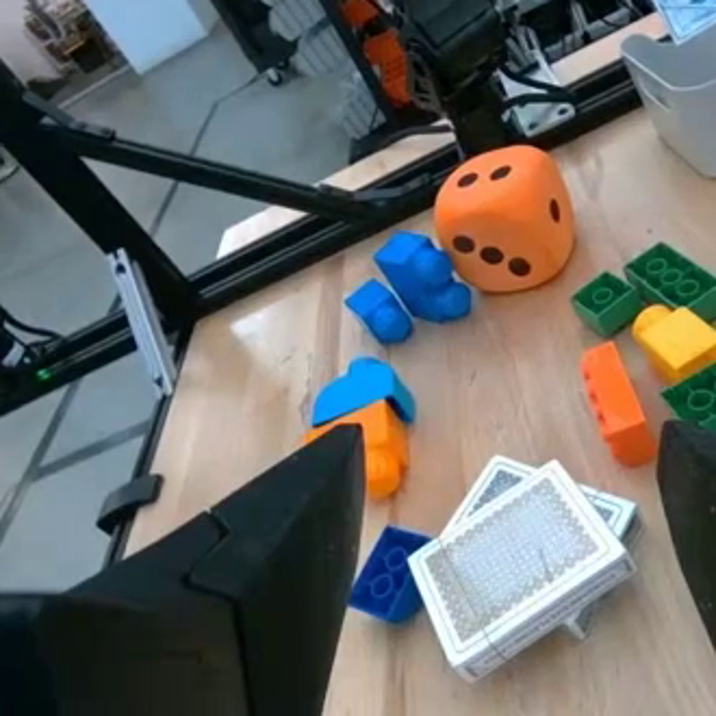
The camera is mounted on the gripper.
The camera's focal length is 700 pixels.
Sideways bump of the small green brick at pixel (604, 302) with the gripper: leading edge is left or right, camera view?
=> Right.
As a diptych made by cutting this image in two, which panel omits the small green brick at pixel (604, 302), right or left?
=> Left.
